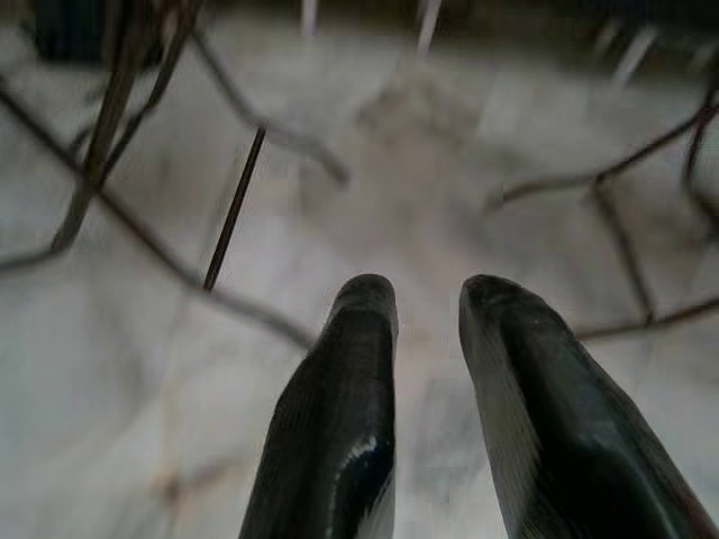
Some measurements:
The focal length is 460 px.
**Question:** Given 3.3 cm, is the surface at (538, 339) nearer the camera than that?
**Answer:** Nope.

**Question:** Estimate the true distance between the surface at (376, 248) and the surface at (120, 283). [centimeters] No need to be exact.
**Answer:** 45

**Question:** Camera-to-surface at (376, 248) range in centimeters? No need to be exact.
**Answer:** 84

